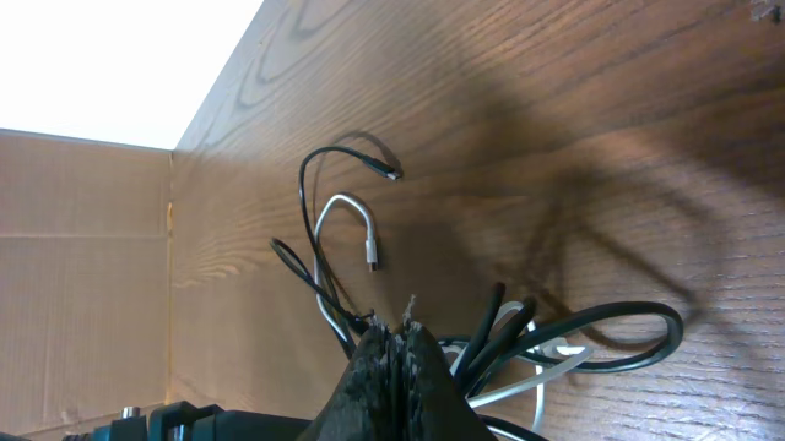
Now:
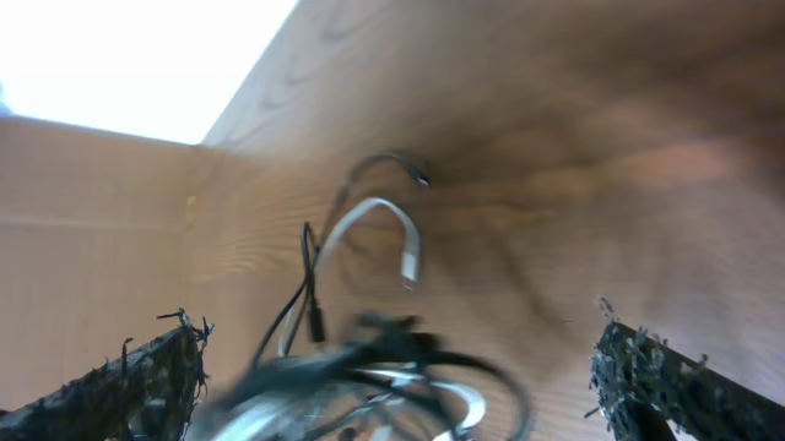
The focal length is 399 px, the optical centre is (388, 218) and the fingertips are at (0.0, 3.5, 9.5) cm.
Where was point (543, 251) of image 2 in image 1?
[511, 237]
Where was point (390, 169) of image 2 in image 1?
[358, 165]
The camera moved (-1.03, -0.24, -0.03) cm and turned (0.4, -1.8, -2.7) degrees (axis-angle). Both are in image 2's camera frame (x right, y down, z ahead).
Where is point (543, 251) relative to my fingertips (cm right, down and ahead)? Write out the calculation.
Same point in image 1: (511, 237)
Lens distortion: small
With the camera's turn undone = (511, 237) rotated by (-0.4, 1.8, 2.7) degrees = (524, 246)
Shift in x = 524 - 543 = -19 px
Pixels from centre = 524 - 388 = 136 px
Depth = (focal length * move right - pixels from centre * move ahead) / shift = (399 * (-1.03) - 136 * (-0.03)) / (-19) = (-410.97 - (-4.08)) / (-19) = -406.89 / (-19) = 21.4 cm
Right of the camera = (x - centre x) * depth / focal length = (543 - 388) * 21.4 / 399 = 8.3 cm
Down from the camera = (y - centre y) * depth / focal length = (251 - 218) * 21.4 / 399 = 1.8 cm
Offset = (right, down, depth) - fingertips = (8.3, 1.8, 21.4) - (0.0, 3.5, 9.5) = (8.3, -1.7, 11.9) cm
Between the fingers? no
